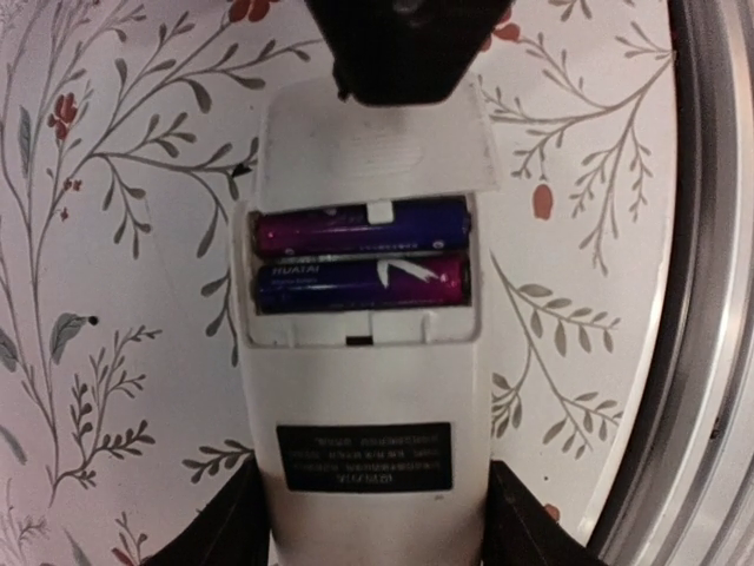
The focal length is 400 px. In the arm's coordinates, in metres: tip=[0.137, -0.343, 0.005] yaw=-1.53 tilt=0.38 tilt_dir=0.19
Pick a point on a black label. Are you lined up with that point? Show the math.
Black label: pixel (391, 459)
Where the gripper would land: (374, 480)
Error right in the image ~ 0.005 m
Error up in the image ~ 0.016 m
Image right, in the arm's axes = (cos(yaw), sin(yaw)) = (cos(-1.53), sin(-1.53)) = (0.041, -0.999)
Image up, in the arm's axes = (-sin(yaw), cos(yaw)) = (0.999, 0.041)
Move = error right * image right + error up * image up = 0.005 * (0.041, -0.999) + 0.016 * (0.999, 0.041) = (0.016, -0.004) m
Goal = tip + move = (0.137, -0.343) + (0.016, -0.004) = (0.153, -0.347) m
Length of the move = sqrt(0.016**2 + (-0.004)**2) = 0.016 m
Lined up (within 0.02 m)? 0.016 < 0.02, so yes
